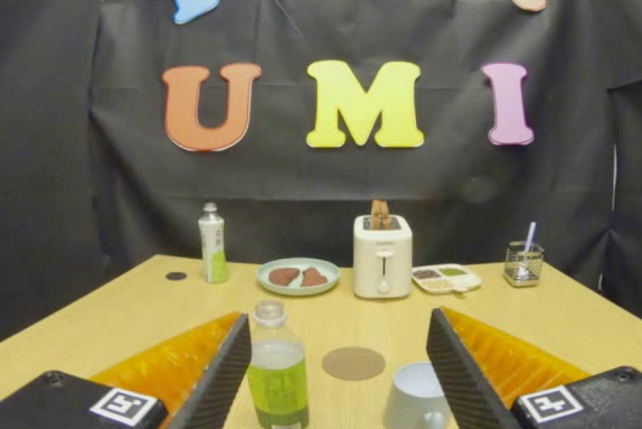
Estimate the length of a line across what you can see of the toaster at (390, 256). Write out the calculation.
Physical size ≈ 12.4 cm
Endpoints: (353, 256), (412, 256)
Size in the image = 412 - 353 = 59 px
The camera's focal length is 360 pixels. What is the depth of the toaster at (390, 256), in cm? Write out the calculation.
Distance from the camera = focal length × physical size / size in the image = 360 × 12.4 / 59 = 75.7 cm
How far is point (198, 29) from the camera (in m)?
1.046
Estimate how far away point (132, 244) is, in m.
1.020
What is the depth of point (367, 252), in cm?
74.3
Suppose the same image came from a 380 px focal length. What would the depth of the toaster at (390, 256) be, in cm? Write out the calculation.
Distance from the camera = focal length × physical size / size in the image = 380 × 12.4 / 59 = 79.9 cm
